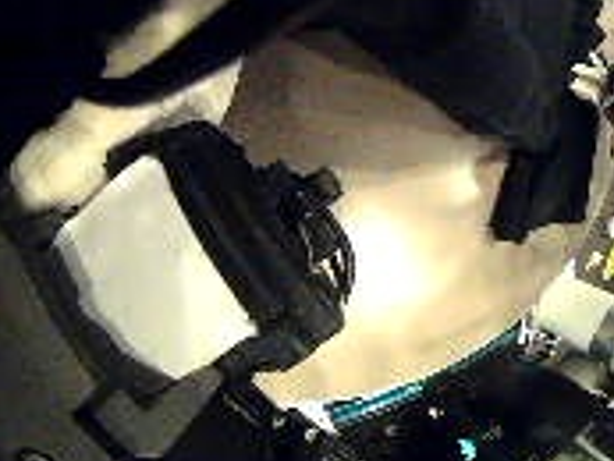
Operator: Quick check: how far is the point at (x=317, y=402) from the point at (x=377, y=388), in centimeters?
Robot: The distance is about 6.0 cm.
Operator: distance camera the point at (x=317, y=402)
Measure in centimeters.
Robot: 24.5 cm or so.
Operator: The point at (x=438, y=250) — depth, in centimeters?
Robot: I'd estimate 20.9 cm.
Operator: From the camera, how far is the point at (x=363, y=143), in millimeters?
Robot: It's about 173 mm away.
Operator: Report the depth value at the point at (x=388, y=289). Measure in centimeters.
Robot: The point at (x=388, y=289) sits about 21.3 cm away.
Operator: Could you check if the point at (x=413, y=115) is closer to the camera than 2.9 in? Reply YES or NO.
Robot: NO
